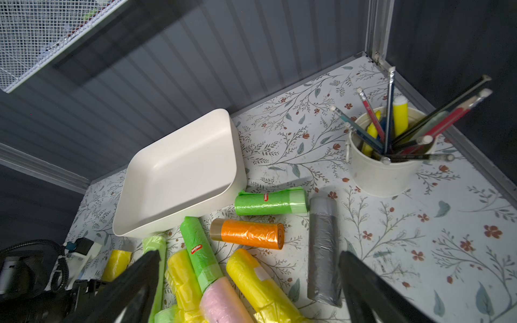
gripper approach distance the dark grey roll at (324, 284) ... 9.7 centimeters
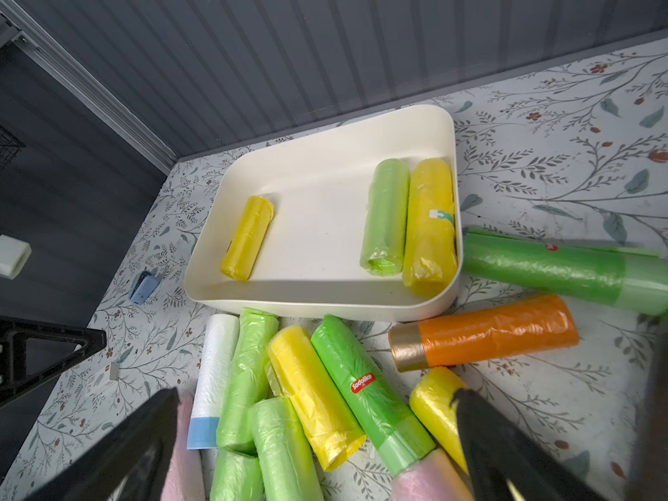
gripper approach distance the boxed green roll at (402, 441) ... 8.0 centimeters
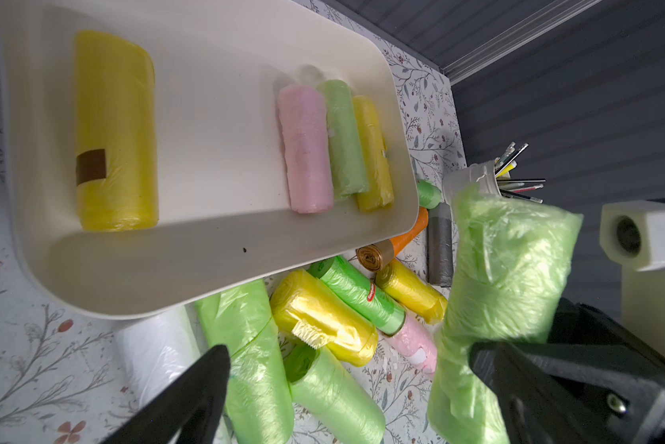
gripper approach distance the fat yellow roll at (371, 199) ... 27.1 centimeters
